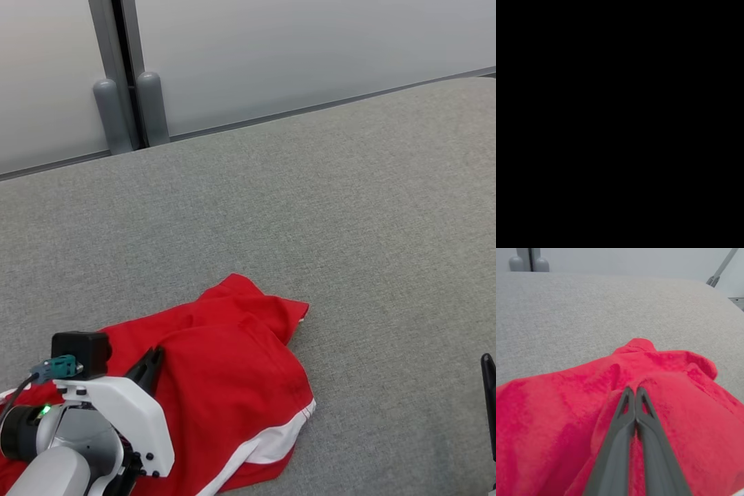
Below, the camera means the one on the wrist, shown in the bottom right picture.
How far is the point at (710, 257) from where the picture was taken?
a: 59.6 centimeters
b: 85.7 centimeters
b: 85.7 centimeters
Please verify whether the lens is less than 20 centimeters from the garment at (549, 420).
a: No
b: Yes
b: Yes
how far away is the point at (684, 403) from the camera in this shot
a: 11.6 centimeters
b: 6.4 centimeters
a: 11.6 centimeters
